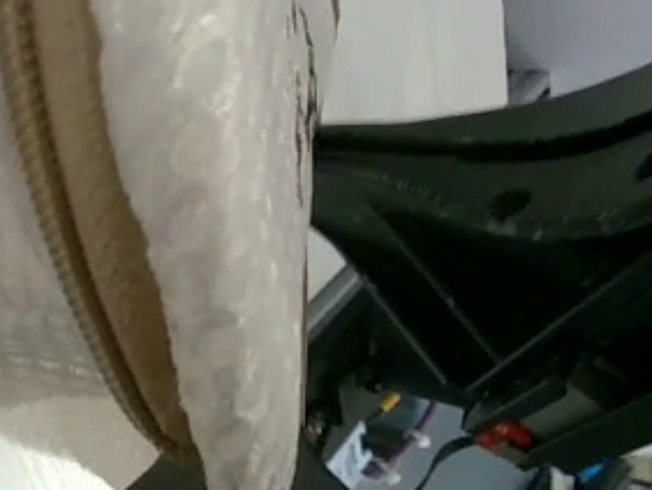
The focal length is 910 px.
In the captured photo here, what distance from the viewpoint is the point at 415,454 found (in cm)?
63.0

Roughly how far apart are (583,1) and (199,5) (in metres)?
0.669

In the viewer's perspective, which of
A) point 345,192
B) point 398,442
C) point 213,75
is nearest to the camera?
point 213,75

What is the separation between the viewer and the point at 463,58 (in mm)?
621

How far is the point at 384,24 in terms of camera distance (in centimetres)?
52.3

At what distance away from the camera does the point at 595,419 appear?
183 mm

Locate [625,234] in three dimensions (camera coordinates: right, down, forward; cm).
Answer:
(5.1, -0.2, 16.2)

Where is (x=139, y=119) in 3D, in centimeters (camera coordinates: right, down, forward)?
(-1.7, -1.1, 8.0)

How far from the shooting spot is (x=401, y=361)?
0.514 metres

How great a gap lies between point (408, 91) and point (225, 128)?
0.487m

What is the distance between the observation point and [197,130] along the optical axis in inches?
3.16

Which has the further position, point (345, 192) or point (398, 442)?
point (398, 442)

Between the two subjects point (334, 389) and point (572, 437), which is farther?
point (334, 389)

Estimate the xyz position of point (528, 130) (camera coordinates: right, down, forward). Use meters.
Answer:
(0.042, -0.024, 0.195)

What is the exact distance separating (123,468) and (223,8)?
0.333 m

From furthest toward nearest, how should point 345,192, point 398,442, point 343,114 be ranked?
point 398,442 → point 343,114 → point 345,192

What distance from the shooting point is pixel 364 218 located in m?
0.219

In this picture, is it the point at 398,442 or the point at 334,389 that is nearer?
the point at 334,389

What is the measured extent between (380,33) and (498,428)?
349mm

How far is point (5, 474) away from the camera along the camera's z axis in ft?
1.069

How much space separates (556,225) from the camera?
0.554ft

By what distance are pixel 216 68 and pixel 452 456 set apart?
65.9 cm

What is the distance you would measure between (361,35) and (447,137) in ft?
1.010
